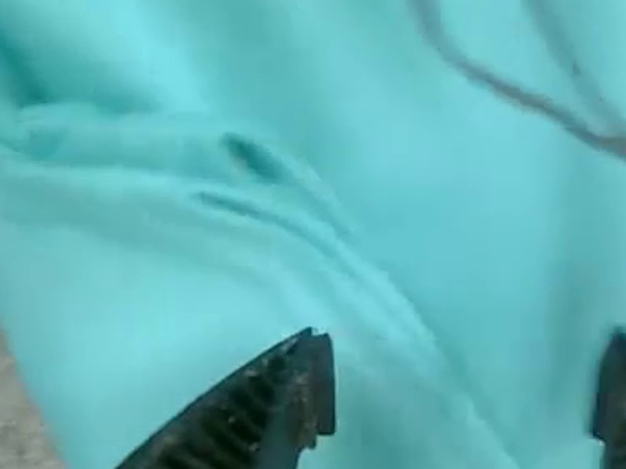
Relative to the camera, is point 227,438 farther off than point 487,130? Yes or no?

no

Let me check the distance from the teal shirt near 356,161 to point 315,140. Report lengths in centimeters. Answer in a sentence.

Point 315,140 lies at a distance from the teal shirt near 356,161 of about 0.9 cm.

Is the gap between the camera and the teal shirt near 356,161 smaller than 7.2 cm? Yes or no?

no

